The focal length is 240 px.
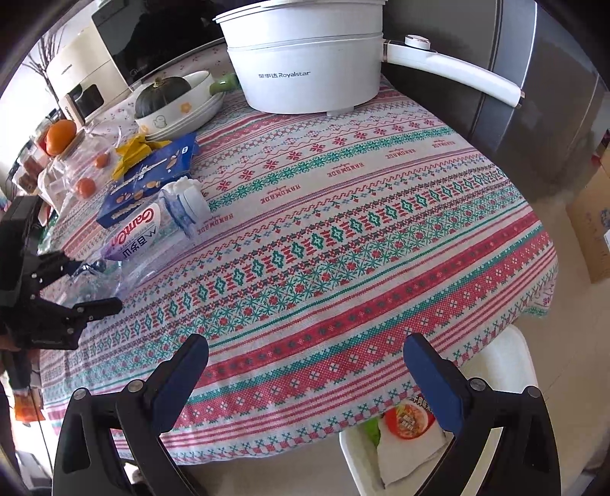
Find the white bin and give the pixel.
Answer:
[511, 366]

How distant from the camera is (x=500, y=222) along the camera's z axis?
17.1 cm

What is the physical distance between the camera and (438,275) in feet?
0.534

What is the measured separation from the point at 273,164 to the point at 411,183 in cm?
14.6

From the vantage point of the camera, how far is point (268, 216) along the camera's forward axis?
0.684 feet

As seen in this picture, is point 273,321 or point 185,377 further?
point 273,321

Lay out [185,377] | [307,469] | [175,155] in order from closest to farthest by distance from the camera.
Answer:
1. [185,377]
2. [307,469]
3. [175,155]

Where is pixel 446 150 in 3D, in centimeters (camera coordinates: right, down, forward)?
(16.7, -14.1, 21.9)

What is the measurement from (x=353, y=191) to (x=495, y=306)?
16.2 cm

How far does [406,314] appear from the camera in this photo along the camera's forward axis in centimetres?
15.5

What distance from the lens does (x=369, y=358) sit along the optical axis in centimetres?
14.7

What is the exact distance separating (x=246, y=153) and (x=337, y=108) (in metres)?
0.132

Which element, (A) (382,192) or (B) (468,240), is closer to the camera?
(B) (468,240)

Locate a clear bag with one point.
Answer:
(76, 168)

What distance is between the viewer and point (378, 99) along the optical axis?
0.279 meters

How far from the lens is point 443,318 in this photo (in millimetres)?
149

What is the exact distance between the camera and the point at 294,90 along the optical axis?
0.737ft

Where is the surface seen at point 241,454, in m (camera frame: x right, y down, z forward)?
(-0.049, 0.140, 0.131)

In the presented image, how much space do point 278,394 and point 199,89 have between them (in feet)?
1.290
